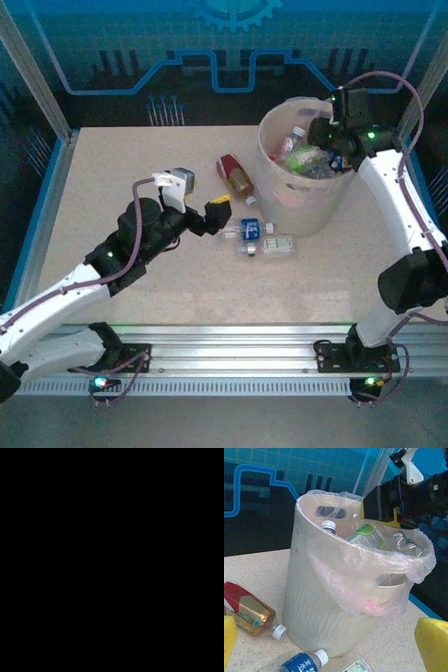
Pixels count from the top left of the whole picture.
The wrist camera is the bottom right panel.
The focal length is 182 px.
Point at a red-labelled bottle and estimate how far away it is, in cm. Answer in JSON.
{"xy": [241, 606], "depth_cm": 39.0}
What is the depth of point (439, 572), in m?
0.644
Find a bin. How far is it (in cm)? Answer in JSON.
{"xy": [323, 602], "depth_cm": 30.5}
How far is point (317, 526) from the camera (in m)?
0.253
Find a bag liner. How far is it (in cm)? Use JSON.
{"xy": [374, 574], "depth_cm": 24.4}
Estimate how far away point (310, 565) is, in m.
0.285
